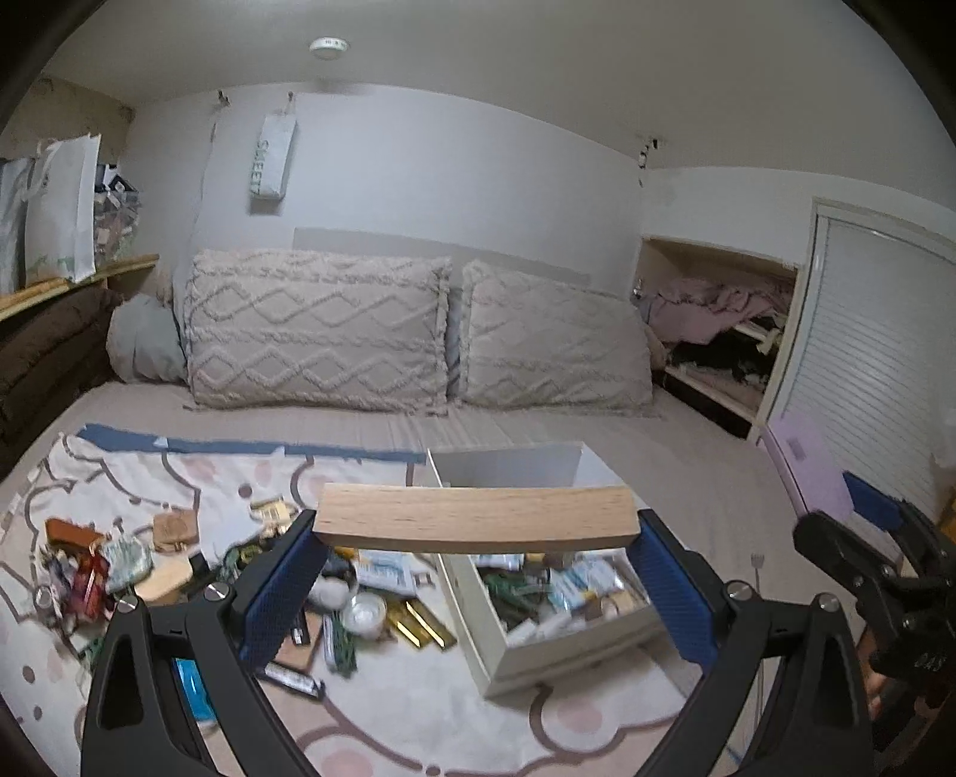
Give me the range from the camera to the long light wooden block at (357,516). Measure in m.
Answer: approx. 0.101 meters
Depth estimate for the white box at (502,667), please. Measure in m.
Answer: approx. 0.263 meters
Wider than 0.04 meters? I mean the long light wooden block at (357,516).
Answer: nope
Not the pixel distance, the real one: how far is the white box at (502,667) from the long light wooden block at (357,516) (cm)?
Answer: approx. 25.9 centimeters
